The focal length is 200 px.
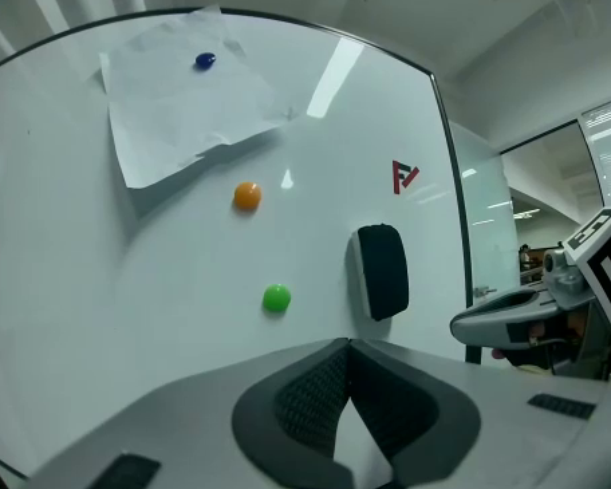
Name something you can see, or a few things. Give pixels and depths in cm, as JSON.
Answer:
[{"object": "eraser", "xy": [382, 273], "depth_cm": 22.3}]

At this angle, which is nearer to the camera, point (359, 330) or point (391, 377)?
point (391, 377)

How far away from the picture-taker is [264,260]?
0.231 m

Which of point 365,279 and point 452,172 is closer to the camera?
point 365,279

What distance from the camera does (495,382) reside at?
0.043 m

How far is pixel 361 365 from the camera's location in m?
0.087

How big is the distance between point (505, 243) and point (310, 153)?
2113mm

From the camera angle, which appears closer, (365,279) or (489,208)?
(365,279)

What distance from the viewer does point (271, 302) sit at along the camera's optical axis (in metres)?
0.220

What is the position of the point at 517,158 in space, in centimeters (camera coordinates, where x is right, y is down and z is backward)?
(236.9, -101.4, -141.5)

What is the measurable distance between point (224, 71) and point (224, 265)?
0.270 metres

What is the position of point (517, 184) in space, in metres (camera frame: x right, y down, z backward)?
(2.429, -0.724, -1.502)

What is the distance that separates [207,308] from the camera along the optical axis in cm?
21.3

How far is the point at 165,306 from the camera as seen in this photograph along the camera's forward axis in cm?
20.4

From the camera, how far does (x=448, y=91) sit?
63.79 inches

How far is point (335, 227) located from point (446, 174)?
0.260m

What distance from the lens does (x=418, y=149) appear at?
30.1cm

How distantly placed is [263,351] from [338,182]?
0.228m
